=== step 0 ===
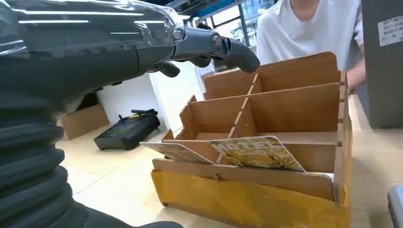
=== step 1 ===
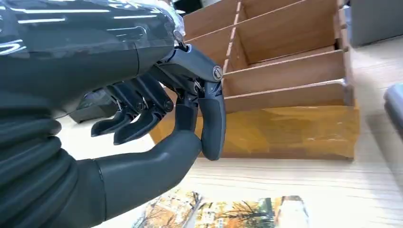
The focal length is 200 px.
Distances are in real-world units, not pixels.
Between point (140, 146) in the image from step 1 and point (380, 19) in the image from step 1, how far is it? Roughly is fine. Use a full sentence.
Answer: The actual distance between point (380, 19) in the image from step 1 and point (140, 146) in the image from step 1 is close to 384 mm.
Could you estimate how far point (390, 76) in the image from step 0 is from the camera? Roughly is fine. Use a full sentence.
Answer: The camera sees point (390, 76) in the image from step 0 at a depth of 261 mm.
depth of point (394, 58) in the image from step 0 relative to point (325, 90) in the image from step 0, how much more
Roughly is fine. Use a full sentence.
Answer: The additional distance from the camera to point (394, 58) in the image from step 0, beyond point (325, 90) in the image from step 0, is 45 mm.
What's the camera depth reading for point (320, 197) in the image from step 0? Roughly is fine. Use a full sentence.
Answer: Along the camera's viewing axis, point (320, 197) in the image from step 0 is 142 mm out.
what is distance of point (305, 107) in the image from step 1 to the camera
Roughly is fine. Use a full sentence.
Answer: The distance between the camera and point (305, 107) in the image from step 1 comes out to 149 mm.
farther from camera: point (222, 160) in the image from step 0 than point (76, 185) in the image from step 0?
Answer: no
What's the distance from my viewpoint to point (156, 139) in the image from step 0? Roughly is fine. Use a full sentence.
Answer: The depth at point (156, 139) in the image from step 0 is 547 mm.
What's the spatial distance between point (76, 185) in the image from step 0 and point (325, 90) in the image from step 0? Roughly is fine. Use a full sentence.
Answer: The segment joining point (76, 185) in the image from step 0 and point (325, 90) in the image from step 0 has a length of 467 mm.
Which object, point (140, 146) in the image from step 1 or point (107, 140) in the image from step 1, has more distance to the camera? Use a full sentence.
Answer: Checking point (140, 146) in the image from step 1 against point (107, 140) in the image from step 1, the farther from the camera turns out to be point (107, 140) in the image from step 1.
